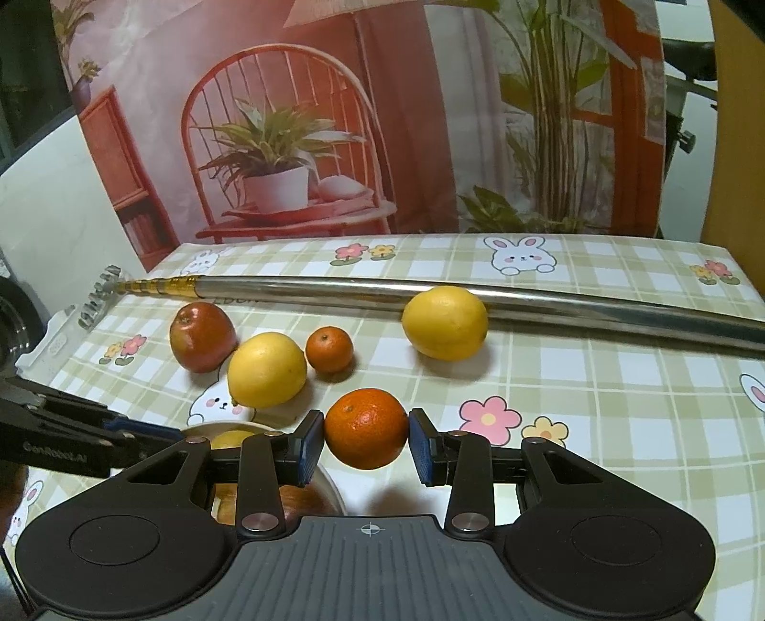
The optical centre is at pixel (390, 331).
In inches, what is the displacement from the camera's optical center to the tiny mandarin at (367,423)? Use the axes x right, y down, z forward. (0.0, 1.3, 5.0)
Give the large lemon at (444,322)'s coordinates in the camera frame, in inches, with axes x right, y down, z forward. (2.0, -0.3, 9.3)
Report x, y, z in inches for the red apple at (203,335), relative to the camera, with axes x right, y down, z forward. (-5.7, 0.0, 11.5)
